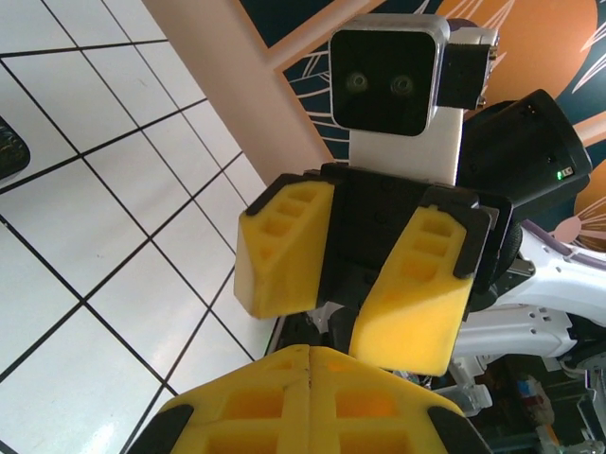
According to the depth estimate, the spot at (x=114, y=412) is 28.1 cm from the camera.
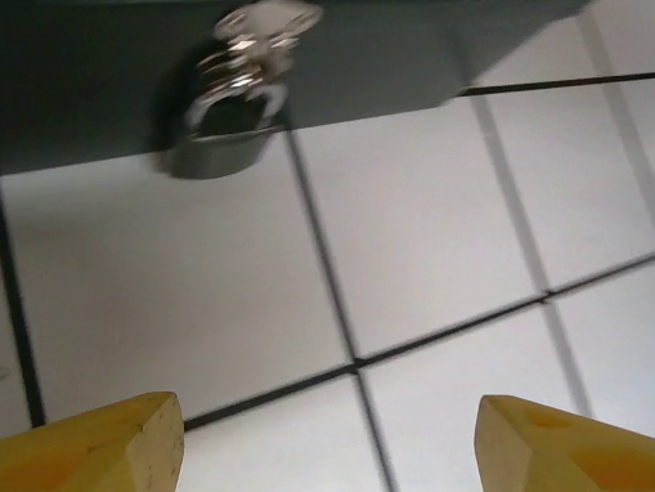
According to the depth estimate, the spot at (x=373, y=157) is 20.6 cm from the camera.
